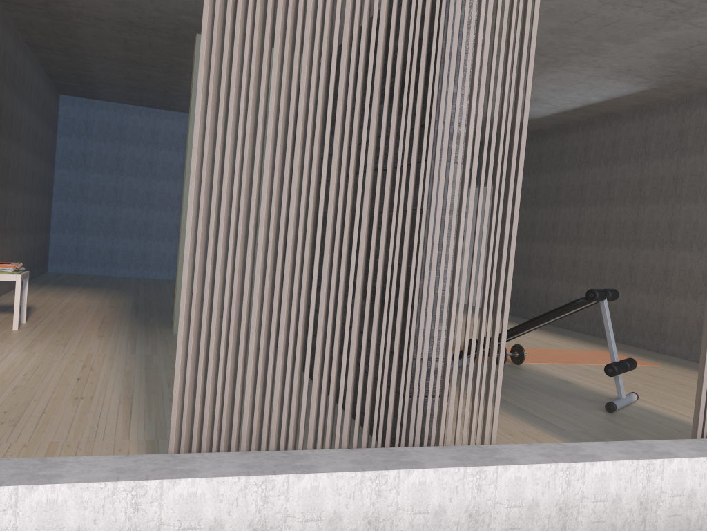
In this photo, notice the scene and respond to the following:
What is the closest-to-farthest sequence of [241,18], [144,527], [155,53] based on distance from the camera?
[144,527] → [241,18] → [155,53]

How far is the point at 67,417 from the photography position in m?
2.80

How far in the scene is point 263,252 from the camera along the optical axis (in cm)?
184

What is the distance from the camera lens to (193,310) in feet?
5.83

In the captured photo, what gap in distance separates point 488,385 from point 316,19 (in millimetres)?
1333

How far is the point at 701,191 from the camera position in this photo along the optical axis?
20.7ft

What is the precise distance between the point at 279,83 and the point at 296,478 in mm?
1149

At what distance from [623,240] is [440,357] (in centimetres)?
601

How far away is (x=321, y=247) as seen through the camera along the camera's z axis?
3.96 meters

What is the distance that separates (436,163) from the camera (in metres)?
2.00

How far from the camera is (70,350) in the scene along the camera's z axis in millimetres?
4169

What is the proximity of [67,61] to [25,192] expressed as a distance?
5.46 feet

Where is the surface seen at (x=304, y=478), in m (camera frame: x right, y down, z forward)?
(-0.14, 0.59, 1.70)

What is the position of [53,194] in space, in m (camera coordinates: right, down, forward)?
(-4.69, -1.11, 9.57)

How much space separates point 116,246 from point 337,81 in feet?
23.4

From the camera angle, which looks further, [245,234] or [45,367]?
[45,367]

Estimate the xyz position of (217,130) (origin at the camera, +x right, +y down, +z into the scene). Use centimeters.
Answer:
(-40, -40, 181)

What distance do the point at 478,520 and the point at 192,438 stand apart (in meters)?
0.92

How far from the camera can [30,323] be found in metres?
5.07

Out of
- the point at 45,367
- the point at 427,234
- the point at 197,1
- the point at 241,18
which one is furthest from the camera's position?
the point at 197,1

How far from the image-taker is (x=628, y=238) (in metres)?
7.19

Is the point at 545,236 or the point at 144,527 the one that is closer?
the point at 144,527

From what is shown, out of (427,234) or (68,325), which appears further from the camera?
(68,325)
